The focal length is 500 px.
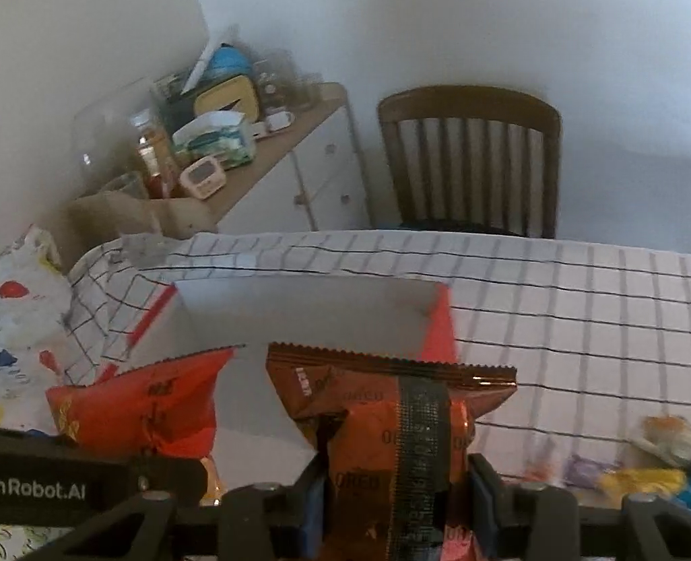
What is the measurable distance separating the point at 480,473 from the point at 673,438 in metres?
0.28

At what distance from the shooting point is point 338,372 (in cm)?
13.6

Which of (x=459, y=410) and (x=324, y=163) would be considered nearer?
(x=459, y=410)

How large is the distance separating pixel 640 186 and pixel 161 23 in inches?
46.47

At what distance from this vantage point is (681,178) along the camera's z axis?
95.8 centimetres

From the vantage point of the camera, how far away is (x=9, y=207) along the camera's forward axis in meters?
0.73

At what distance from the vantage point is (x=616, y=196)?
105.6 centimetres

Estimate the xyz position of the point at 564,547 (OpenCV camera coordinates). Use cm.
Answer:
(3.3, 4.0, 6.3)

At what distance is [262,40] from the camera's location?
1.15 m

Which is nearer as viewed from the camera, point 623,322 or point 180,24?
point 623,322

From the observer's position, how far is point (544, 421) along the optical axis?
0.36m

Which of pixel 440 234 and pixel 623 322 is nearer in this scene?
pixel 623 322

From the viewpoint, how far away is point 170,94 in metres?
1.01

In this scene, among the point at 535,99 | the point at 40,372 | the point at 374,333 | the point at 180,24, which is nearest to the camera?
the point at 374,333

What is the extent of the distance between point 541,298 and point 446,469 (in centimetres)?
40.8

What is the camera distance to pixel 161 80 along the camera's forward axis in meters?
1.02

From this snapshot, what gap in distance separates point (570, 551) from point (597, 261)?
50.9 centimetres

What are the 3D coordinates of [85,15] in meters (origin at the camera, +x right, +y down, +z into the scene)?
(-0.538, -0.552, 0.818)

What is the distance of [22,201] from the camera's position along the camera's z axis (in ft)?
2.49

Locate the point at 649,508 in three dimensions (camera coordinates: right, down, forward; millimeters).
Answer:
(53, 39, 70)

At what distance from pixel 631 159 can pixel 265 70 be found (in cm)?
87.8

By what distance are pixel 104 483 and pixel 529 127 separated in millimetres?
1012

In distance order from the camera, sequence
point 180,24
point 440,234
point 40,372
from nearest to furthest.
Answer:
point 40,372
point 440,234
point 180,24
